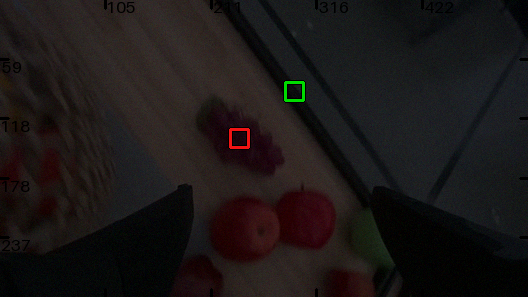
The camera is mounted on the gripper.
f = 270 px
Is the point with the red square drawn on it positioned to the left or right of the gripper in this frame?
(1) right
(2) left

2

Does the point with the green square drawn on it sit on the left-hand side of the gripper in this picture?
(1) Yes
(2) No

2

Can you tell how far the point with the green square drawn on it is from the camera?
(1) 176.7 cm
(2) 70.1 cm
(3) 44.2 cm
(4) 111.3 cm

3

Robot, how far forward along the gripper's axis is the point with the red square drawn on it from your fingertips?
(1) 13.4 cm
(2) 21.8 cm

2

